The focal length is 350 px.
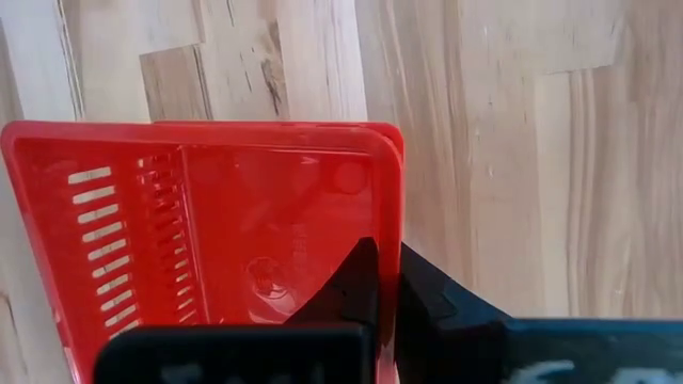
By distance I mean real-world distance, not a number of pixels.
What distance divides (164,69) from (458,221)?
194 mm

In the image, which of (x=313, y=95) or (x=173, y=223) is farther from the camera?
(x=313, y=95)

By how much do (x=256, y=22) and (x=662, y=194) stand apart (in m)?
0.24

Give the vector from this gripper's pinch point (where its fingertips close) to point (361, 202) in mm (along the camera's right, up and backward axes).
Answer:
(-4, 14, -50)

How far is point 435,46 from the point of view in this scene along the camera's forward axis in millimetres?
186

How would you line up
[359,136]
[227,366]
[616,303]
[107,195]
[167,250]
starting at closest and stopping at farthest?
1. [227,366]
2. [359,136]
3. [107,195]
4. [167,250]
5. [616,303]

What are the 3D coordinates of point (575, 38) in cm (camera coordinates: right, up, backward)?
(11.8, 7.9, -17.6)

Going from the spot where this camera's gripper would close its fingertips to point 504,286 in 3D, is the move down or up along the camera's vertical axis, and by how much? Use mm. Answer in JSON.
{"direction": "down", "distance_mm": 35}

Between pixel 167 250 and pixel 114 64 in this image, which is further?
pixel 114 64

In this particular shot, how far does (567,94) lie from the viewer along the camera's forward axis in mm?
180

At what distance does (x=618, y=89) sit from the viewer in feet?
0.58

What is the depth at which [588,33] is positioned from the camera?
175 millimetres

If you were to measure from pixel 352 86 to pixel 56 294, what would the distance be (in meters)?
0.16

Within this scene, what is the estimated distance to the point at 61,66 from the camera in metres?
0.22

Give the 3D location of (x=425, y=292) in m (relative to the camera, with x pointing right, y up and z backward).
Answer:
(0.016, -0.020, -0.070)

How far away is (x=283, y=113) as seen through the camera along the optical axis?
0.20 m

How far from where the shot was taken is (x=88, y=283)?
135 mm

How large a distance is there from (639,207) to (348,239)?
15.6cm

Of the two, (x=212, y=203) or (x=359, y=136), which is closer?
(x=359, y=136)

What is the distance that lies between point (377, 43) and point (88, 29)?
177 mm

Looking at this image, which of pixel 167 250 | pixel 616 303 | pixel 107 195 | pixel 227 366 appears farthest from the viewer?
pixel 616 303

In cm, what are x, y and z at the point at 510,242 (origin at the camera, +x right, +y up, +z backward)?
(9.2, -2.8, -19.4)

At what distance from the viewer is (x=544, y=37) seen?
0.18 meters

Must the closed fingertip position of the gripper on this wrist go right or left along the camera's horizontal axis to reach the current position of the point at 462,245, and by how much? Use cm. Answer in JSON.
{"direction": "right", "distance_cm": 5.6}

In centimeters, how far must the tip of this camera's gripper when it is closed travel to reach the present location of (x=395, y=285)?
2.7

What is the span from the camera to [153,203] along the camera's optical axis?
0.527ft

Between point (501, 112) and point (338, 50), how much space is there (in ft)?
0.31
